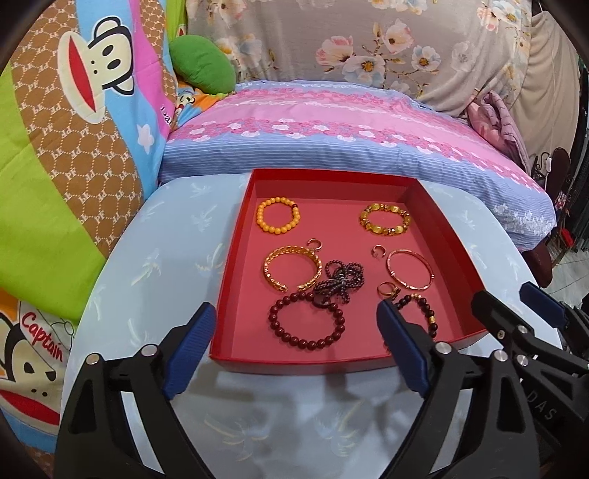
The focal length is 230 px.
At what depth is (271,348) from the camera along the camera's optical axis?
176 mm

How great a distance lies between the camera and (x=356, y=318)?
196 millimetres

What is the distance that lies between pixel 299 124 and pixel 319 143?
0.117 m

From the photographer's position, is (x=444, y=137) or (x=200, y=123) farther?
(x=444, y=137)

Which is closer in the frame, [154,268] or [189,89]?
[154,268]

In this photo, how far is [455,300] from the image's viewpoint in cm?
19.8

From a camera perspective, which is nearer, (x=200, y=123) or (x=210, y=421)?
(x=210, y=421)

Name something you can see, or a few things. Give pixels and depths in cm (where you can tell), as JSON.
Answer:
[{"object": "thin rose-gold bangle", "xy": [409, 285]}, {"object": "red tray", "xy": [294, 362], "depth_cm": 12.5}, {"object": "dark red bead bracelet", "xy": [305, 345]}, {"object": "orange bead bracelet", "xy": [272, 230]}, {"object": "yellow bead bracelet", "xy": [383, 230]}, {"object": "gold chain bangle", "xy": [290, 250]}]

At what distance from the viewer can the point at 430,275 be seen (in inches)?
9.01

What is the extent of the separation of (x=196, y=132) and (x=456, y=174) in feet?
1.962

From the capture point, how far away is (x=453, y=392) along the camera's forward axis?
43 mm

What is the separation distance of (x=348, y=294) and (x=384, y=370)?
0.084 meters

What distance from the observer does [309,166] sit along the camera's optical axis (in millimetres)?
423

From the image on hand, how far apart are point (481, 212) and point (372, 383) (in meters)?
0.389

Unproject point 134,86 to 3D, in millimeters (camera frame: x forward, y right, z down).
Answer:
(261, -290, -277)

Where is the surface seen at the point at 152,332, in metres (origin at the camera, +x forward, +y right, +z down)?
(0.175, -0.139, 0.091)

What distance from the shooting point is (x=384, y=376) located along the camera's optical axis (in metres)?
0.156

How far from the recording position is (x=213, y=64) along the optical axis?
0.616m
